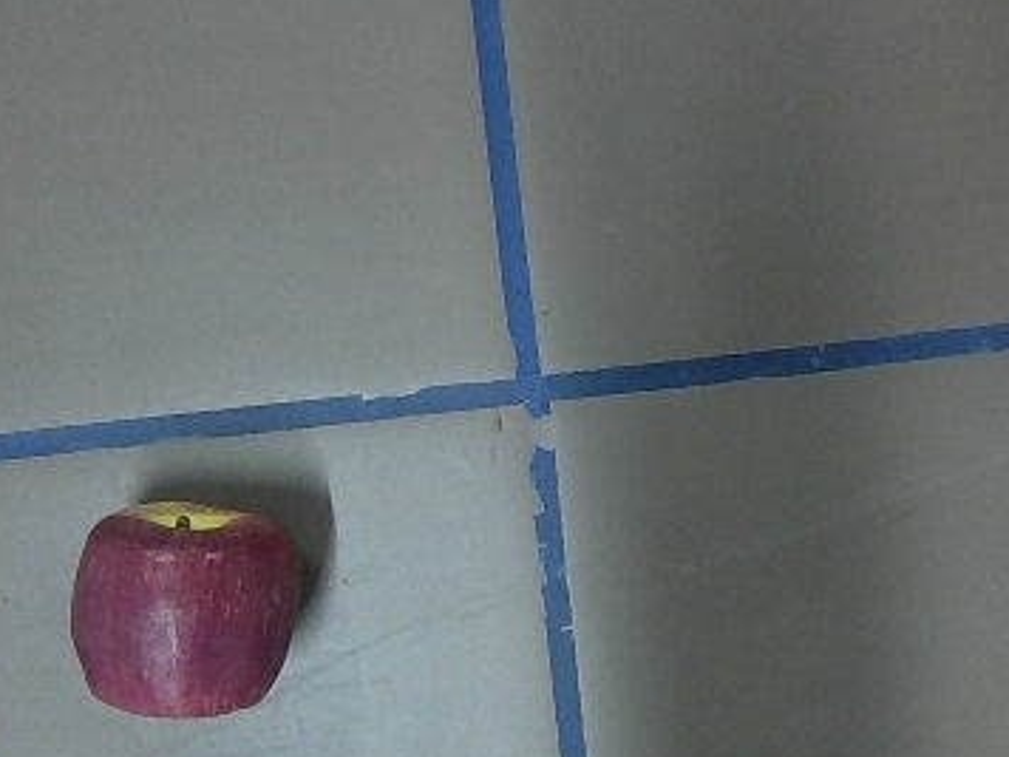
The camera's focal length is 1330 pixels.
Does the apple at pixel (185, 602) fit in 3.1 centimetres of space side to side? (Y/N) N
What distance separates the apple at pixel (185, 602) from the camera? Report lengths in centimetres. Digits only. 44.9
